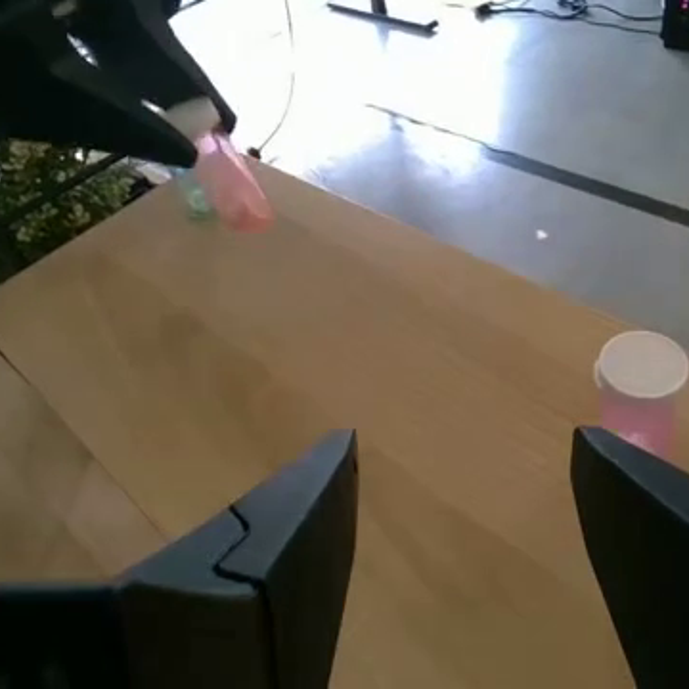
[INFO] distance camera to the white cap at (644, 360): 18.9 cm.
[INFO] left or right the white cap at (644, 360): Right.
